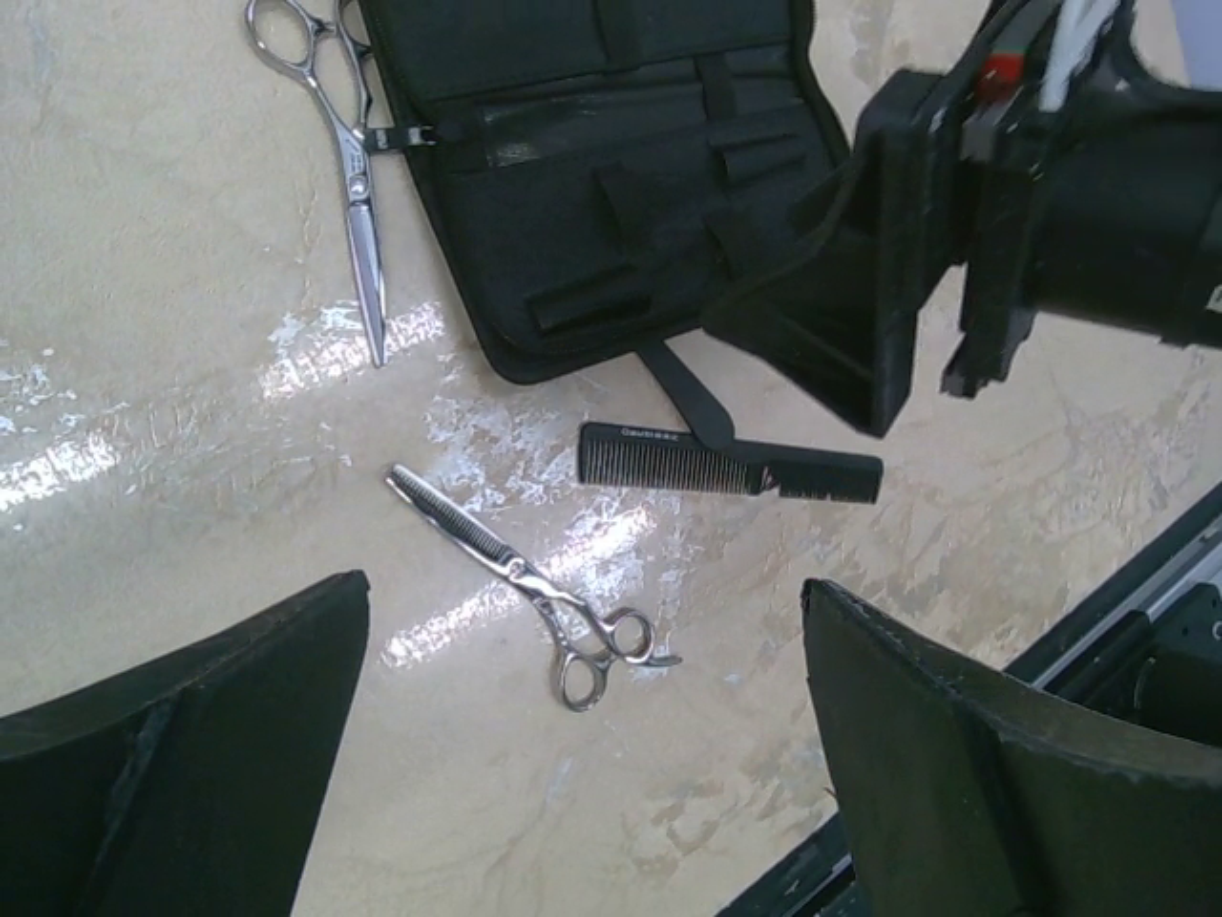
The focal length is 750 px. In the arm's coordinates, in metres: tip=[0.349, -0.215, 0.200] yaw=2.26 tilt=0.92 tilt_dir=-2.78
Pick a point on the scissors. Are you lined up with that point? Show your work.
Scissors: pixel (447, 516)
Going straight down, the gripper lands at: (429, 525)
Gap right in the picture ~ 0.007 m
Gap up in the picture ~ 0.004 m
Picture right, in the arm's axes = (cos(yaw), sin(yaw)) = (cos(2.26), sin(2.26)) = (-0.636, 0.772)
Picture up, in the arm's axes = (-sin(yaw), cos(yaw)) = (-0.772, -0.636)
Move = gap right * picture right + gap up * picture up = 0.007 * (-0.636, 0.772) + 0.004 * (-0.772, -0.636) = (-0.008, 0.003) m
New position = tip + move = (0.349, -0.215) + (-0.008, 0.003) = (0.341, -0.212) m
Length of the move = sqrt((-0.008)**2 + 0.003**2) = 0.009 m
Lined up (within 0.02 m)? 0.009 < 0.02, so yes
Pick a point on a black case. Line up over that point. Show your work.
Black case: pixel (621, 161)
Going straight down, the gripper lands at: (429, 525)
Gap right in the picture ~ 0.081 m
Gap up in the picture ~ 0.165 m
Picture right, in the arm's axes = (cos(yaw), sin(yaw)) = (cos(2.26), sin(2.26)) = (-0.636, 0.772)
Picture up, in the arm's axes = (-sin(yaw), cos(yaw)) = (-0.772, -0.636)
Move = gap right * picture right + gap up * picture up = 0.081 * (-0.636, 0.772) + 0.165 * (-0.772, -0.636) = (-0.179, -0.042) m
New position = tip + move = (0.349, -0.215) + (-0.179, -0.042) = (0.170, -0.257) m
Length of the move = sqrt((-0.179)**2 + (-0.042)**2) = 0.184 m
Lined up to begin with (within 0.02 m)? 0.184 >= 0.02, so no
